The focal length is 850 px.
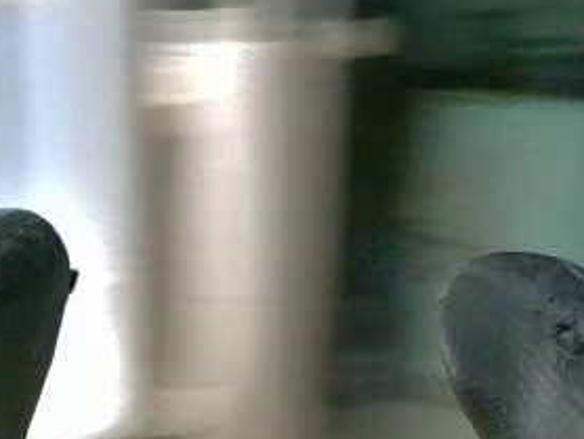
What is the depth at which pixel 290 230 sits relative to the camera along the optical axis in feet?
2.988

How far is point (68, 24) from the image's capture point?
15.76 inches

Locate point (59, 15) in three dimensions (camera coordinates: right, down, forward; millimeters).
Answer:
(-112, -98, 397)

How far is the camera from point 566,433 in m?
0.077

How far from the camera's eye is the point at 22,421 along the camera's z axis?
8.4cm

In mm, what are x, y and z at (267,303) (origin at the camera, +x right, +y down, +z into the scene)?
(-27, 89, 898)

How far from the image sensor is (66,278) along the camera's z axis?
0.338 ft

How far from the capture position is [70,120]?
1.370ft

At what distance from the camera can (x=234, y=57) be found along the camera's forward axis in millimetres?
721

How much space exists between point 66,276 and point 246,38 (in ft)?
2.190

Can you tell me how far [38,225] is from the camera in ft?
0.308

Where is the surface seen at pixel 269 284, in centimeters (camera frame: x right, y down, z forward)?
(-2.5, 6.8, 89.5)

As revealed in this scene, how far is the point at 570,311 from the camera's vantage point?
0.082 m
